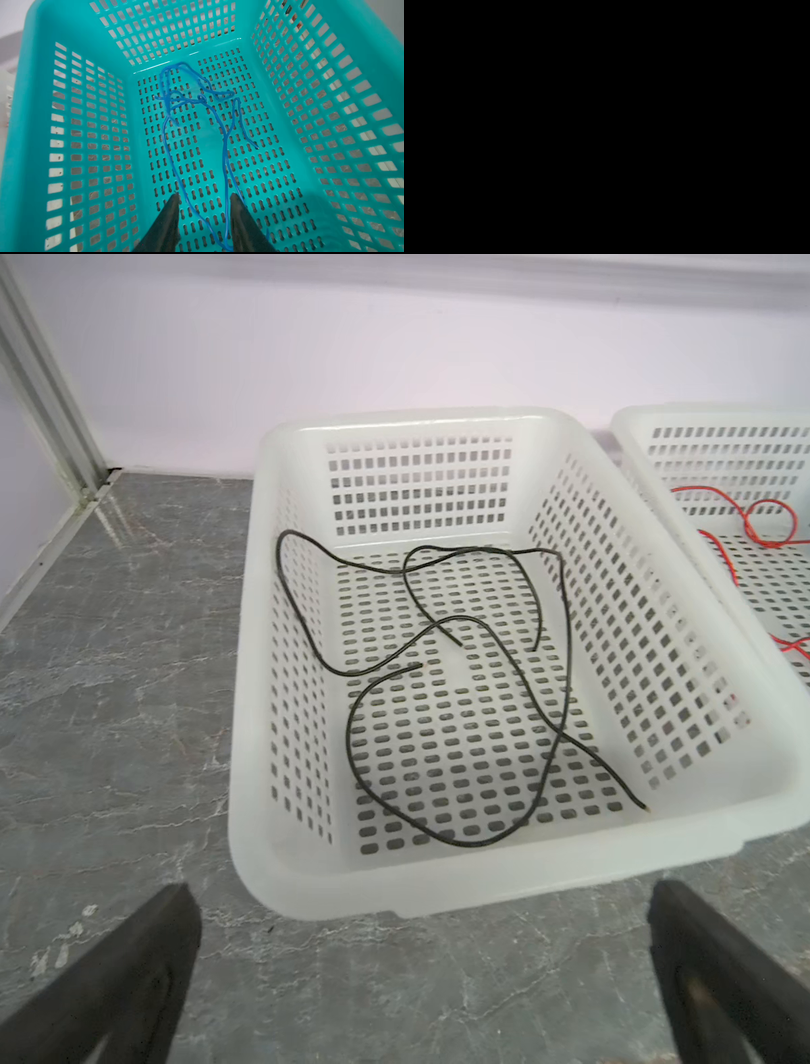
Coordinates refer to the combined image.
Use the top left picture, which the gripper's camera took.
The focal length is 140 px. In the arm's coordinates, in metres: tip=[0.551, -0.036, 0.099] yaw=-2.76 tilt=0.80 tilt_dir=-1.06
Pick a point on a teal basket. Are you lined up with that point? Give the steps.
Teal basket: pixel (37, 91)
Where the gripper would land if lowered vertically: (211, 188)
Offset right in the image ~ -0.128 m
Offset up in the image ~ 0.074 m
Image right, in the arm's axes = (cos(yaw), sin(yaw)) = (cos(-2.76), sin(-2.76)) = (-0.928, -0.372)
Image up, in the arm's axes = (-sin(yaw), cos(yaw)) = (0.372, -0.928)
Move = offset right * image right + offset up * image up = -0.128 * (-0.928, -0.372) + 0.074 * (0.372, -0.928) = (0.146, -0.021) m
New position = tip + move = (0.551, -0.036) + (0.146, -0.021) = (0.697, -0.057) m
Distance to move = sqrt(0.146**2 + (-0.021)**2) = 0.148 m
Lined up (within 0.02 m)? 0.148 >= 0.02, so no
